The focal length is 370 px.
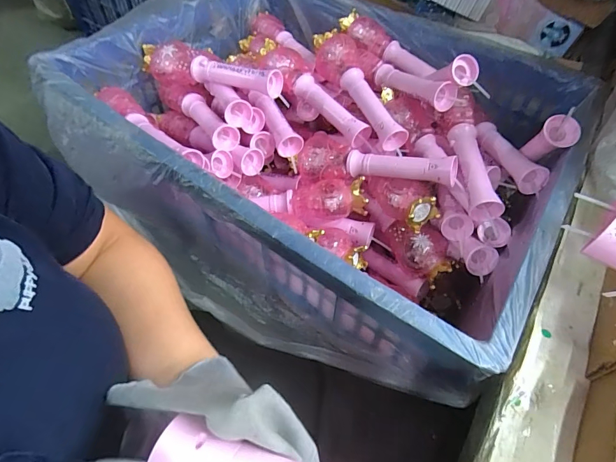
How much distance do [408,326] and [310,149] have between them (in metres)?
0.408

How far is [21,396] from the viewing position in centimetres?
21.5

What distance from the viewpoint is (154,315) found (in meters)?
0.318

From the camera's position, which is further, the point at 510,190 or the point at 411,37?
the point at 510,190

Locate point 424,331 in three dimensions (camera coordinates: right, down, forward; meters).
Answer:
(0.113, 0.096, 0.361)

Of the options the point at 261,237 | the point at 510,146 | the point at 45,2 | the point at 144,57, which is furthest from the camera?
the point at 45,2

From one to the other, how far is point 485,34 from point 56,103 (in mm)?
793

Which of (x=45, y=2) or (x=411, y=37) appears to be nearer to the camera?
(x=411, y=37)

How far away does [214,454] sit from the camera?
0.674 ft

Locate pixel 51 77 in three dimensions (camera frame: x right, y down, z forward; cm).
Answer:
(-40.7, -24.6, 59.0)

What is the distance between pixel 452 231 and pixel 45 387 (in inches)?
21.98

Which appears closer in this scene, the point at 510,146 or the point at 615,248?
the point at 615,248

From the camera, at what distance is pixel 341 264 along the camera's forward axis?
398mm

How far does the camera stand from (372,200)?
0.698m

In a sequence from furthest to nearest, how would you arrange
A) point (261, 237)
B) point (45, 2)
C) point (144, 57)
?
1. point (45, 2)
2. point (144, 57)
3. point (261, 237)

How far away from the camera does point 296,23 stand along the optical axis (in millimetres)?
909

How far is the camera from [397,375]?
473mm

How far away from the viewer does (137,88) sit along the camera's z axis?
2.547 feet

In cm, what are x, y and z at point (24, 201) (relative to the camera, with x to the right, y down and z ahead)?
(-18.2, -2.0, 24.6)

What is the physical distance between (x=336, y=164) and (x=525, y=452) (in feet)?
1.562

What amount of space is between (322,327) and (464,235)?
0.279 metres

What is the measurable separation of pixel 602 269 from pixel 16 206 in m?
0.550

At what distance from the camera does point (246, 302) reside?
0.641 meters
